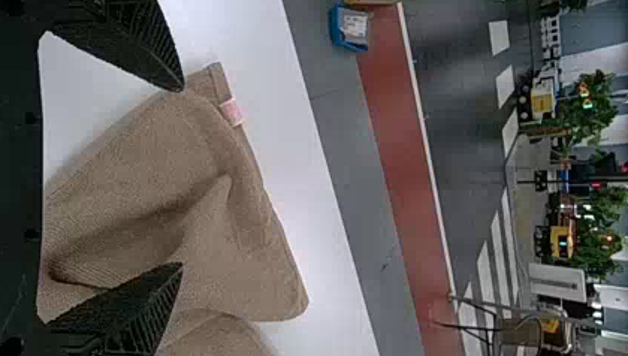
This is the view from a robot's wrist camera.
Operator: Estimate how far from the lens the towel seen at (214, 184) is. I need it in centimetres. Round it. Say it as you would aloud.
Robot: thirty-four centimetres
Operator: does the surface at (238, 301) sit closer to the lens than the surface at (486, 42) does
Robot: yes
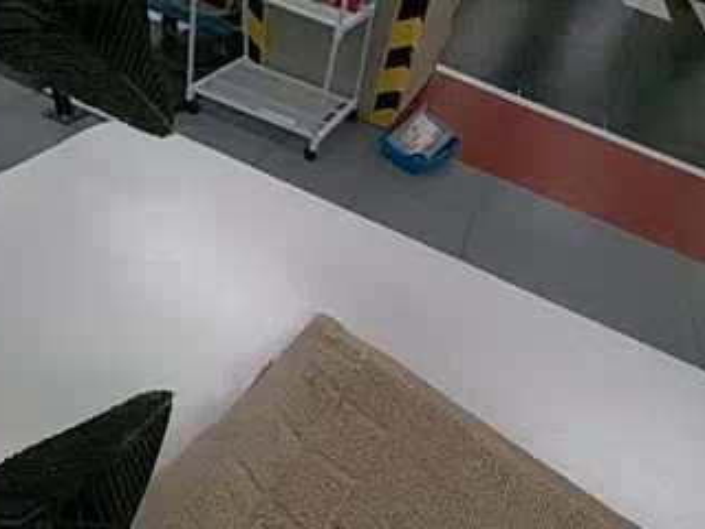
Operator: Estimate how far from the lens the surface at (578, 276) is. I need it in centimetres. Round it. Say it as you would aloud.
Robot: one hundred sixty-five centimetres
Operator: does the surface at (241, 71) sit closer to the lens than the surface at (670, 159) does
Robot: yes
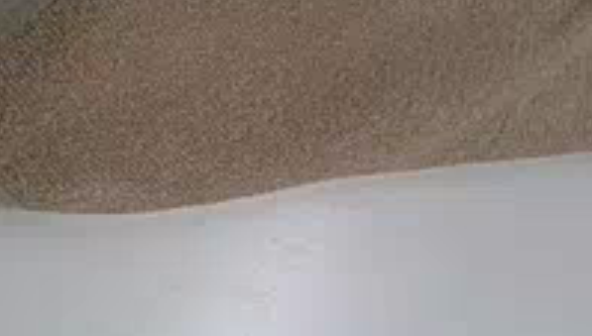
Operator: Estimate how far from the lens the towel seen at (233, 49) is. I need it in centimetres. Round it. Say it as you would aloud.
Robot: twenty-four centimetres
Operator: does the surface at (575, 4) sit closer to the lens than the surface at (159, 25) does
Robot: no
